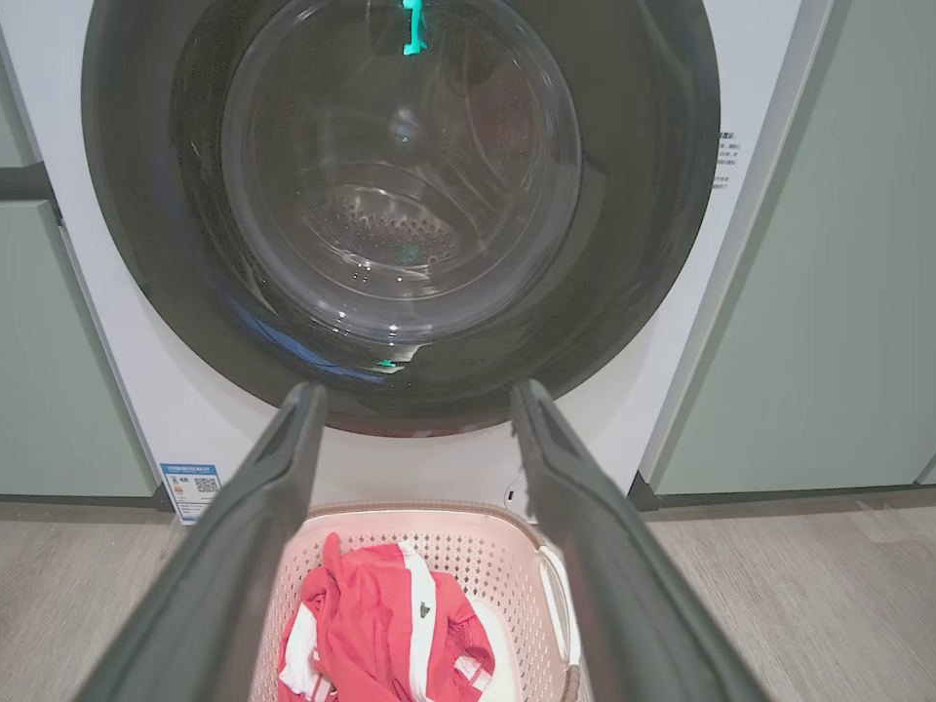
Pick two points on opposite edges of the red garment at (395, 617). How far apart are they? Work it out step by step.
Actual size ≈ 20.1 cm
Edges: (293, 617), (477, 617)
Apparent size = 477 − 293 = 184 px
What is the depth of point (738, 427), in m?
0.586
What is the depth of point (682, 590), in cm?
6.0
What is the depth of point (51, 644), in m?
0.555
